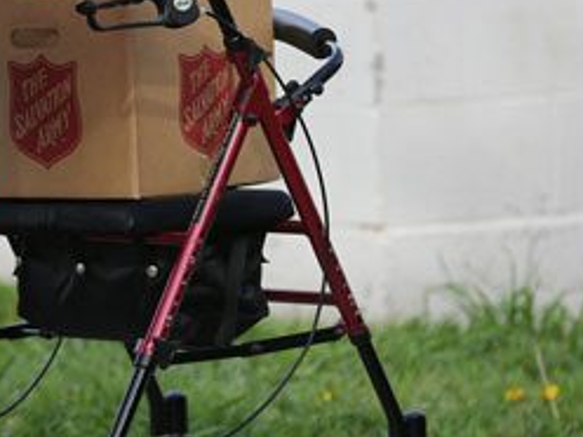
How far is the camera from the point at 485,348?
40.4 ft

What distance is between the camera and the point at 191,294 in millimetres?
8571

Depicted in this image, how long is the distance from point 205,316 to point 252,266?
184mm

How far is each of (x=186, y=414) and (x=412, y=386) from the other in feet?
6.73

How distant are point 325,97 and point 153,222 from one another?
170 inches

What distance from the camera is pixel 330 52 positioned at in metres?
8.91

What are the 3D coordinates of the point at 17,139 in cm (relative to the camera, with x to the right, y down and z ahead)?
(-44, -13, 858)

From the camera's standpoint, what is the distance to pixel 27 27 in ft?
28.0

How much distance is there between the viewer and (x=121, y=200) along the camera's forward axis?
8.45 m

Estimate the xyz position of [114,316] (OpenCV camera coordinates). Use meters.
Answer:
(-0.29, 0.16, 8.62)

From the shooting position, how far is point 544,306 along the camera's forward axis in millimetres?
12776

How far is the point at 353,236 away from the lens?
1269cm

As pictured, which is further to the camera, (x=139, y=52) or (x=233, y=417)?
(x=233, y=417)

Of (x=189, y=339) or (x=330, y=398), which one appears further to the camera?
(x=330, y=398)

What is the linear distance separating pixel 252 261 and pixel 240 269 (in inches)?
5.6

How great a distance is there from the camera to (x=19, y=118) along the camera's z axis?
8.58 meters

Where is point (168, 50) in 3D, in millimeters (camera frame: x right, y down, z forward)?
(-199, -271, 8509)

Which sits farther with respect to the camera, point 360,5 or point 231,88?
point 360,5

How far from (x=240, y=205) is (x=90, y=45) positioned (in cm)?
42

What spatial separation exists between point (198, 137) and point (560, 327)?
4003 mm

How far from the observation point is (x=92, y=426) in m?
10.7
